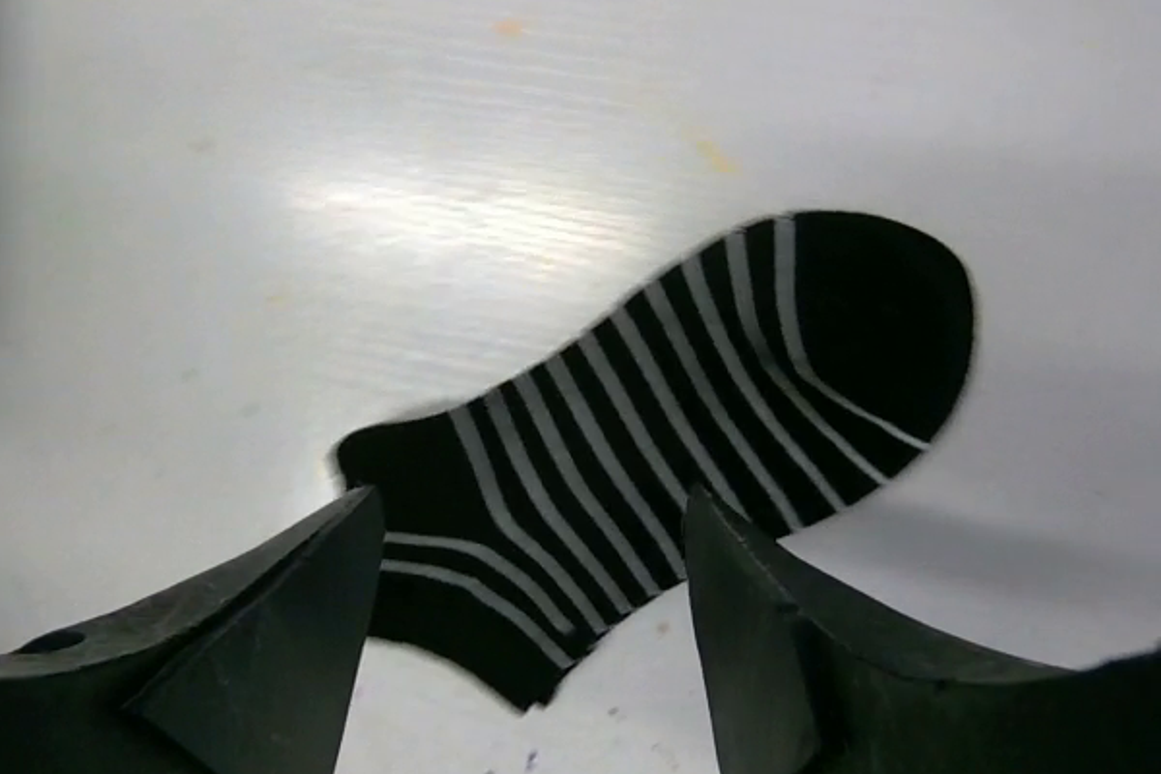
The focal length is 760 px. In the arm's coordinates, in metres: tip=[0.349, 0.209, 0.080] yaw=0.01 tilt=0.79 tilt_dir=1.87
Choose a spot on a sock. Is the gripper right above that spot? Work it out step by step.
Sock: pixel (780, 372)
Where the gripper would land: (616, 447)
Gap right in the picture ≈ 0.045 m
Gap up in the picture ≈ 0.023 m
Picture right, in the arm's axes = (cos(yaw), sin(yaw)) = (cos(0.01), sin(0.01)) = (1.000, 0.010)
Picture up, in the arm's axes = (-sin(yaw), cos(yaw)) = (-0.010, 1.000)
Move = gap right * picture right + gap up * picture up = 0.045 * (1.000, 0.010) + 0.023 * (-0.010, 1.000) = (0.045, 0.023) m
Goal = tip + move = (0.349, 0.209) + (0.045, 0.023) = (0.394, 0.232) m
Length of the move = sqrt(0.045^2 + 0.023^2) = 0.051 m
Lined up (within 0.02 m)? 0.051 >= 0.02, so no
